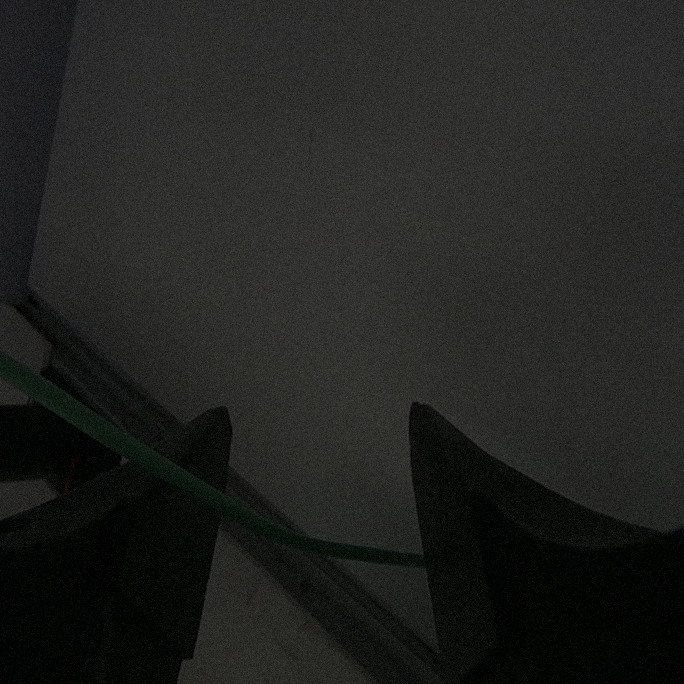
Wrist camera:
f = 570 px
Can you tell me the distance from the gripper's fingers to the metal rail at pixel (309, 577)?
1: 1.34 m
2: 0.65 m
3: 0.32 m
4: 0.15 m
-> 4
